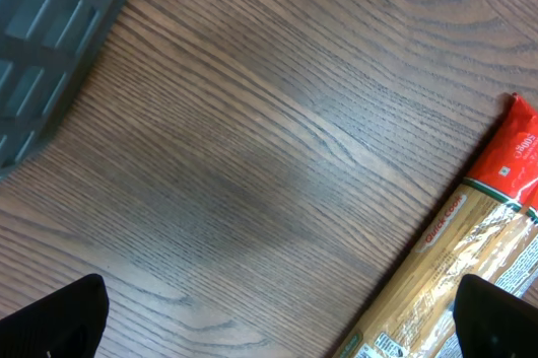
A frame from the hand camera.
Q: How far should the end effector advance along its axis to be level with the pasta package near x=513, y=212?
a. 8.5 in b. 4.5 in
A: b
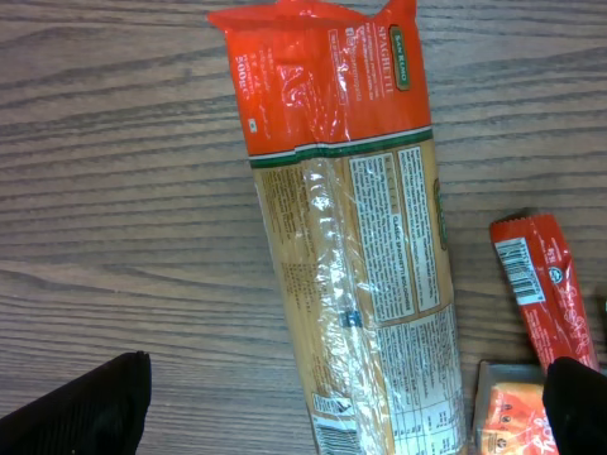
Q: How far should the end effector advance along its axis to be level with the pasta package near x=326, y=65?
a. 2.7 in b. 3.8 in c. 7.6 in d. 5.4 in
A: b
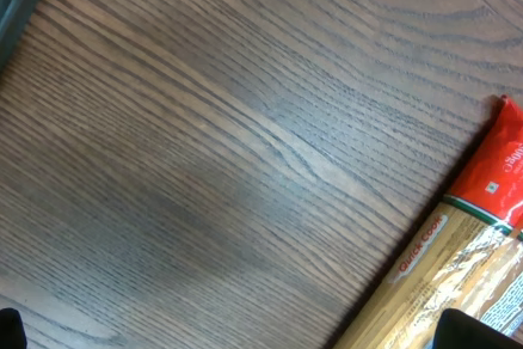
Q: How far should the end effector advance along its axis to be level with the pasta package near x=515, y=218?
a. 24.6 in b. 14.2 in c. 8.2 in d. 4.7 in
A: d
